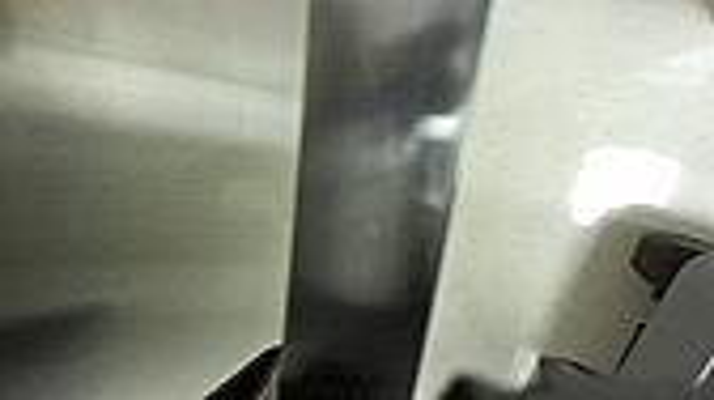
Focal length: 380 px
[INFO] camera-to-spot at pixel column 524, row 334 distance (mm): 728
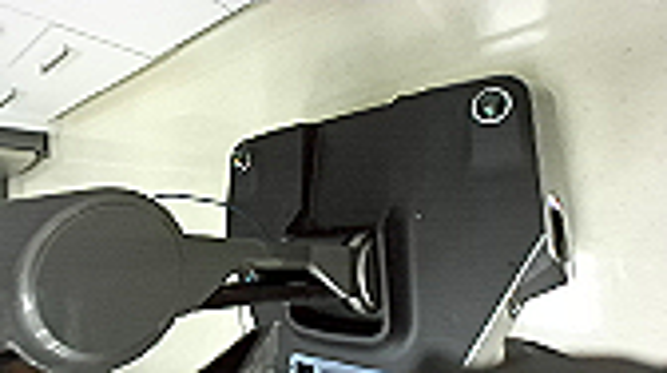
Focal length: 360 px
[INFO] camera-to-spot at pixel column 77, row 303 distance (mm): 248
